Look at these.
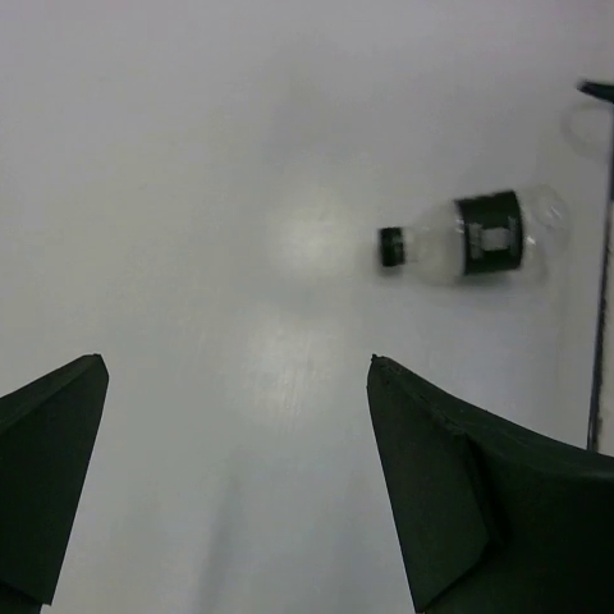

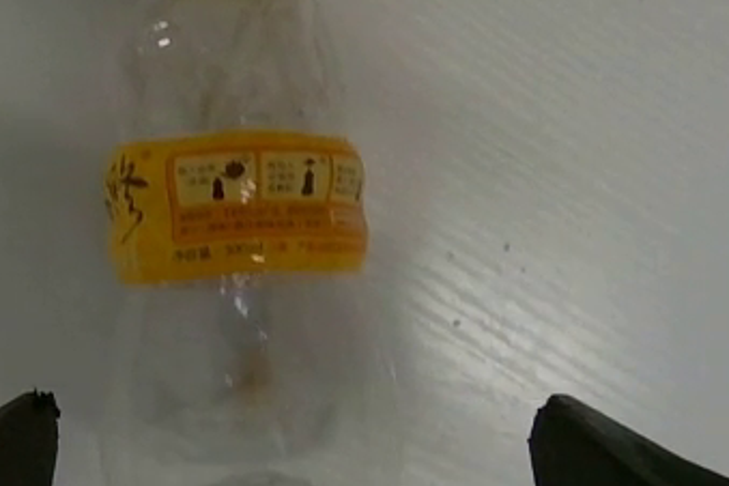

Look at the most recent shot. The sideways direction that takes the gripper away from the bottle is right.
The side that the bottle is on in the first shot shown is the right.
